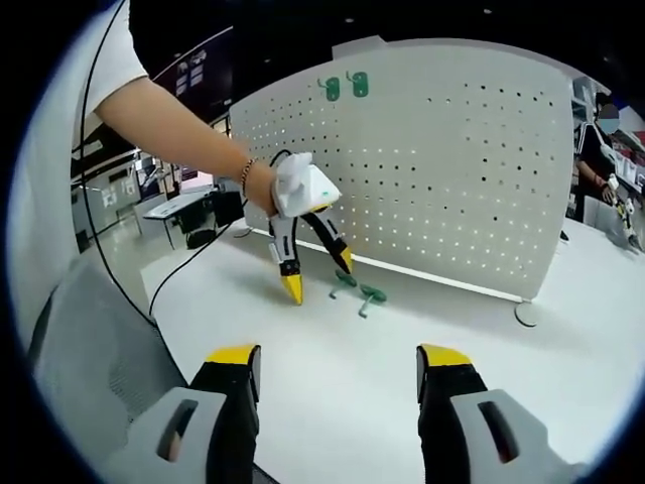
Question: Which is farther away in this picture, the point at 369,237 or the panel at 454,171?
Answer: the point at 369,237

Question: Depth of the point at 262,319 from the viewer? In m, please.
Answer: 0.284 meters

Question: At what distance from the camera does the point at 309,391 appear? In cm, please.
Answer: 18.4 centimeters

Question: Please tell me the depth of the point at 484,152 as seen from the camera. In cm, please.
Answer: 20.8 centimeters

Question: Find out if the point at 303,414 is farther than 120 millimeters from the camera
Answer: yes

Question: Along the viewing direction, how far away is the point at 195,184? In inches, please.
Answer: 30.2 inches

